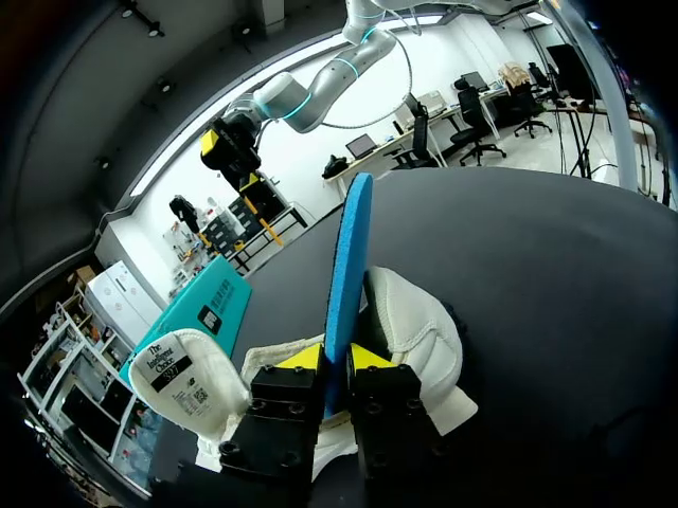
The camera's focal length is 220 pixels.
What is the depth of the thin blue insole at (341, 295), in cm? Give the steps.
True size ~ 1.5 cm
Endpoints: (330, 294), (360, 298)
Apparent size = sqrt((360 - 330)**2 + (298 - 294)**2) = 30 px
Distance from the camera = focal length * true size / apparent size = 220 * 1.5 / 30 = 11.0 cm
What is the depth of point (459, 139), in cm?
218.1
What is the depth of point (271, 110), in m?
0.431
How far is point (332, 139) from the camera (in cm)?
280.8
